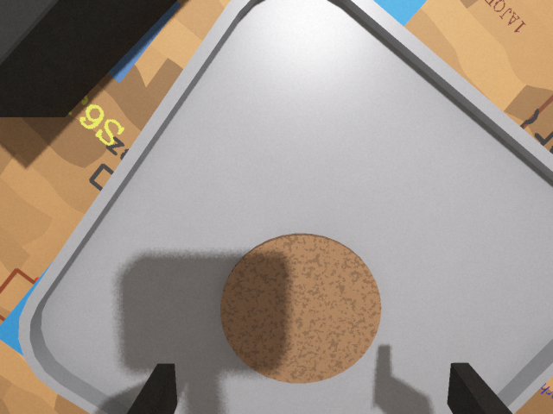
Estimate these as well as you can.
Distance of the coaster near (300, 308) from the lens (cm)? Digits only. 22
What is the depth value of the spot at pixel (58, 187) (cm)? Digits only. 21
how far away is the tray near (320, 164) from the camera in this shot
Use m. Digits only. 0.20
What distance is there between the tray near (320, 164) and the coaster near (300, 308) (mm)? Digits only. 77
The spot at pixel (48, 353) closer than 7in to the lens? nope
